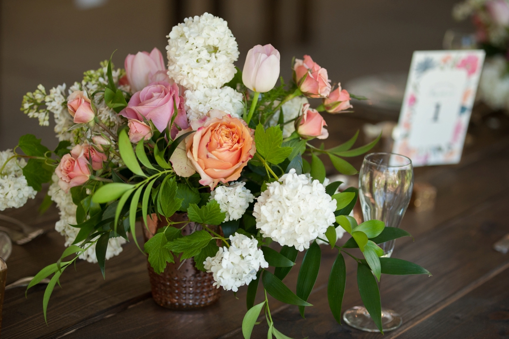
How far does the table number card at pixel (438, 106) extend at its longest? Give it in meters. I'd guess 0.18 meters.
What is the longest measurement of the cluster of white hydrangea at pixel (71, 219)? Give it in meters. It comes to about 0.09 meters.
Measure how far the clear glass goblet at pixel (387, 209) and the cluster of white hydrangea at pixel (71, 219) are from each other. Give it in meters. approx 0.32 meters
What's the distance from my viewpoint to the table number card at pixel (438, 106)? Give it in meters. Approximately 1.17 meters.
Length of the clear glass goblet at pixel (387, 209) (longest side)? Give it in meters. It comes to about 0.19 meters.
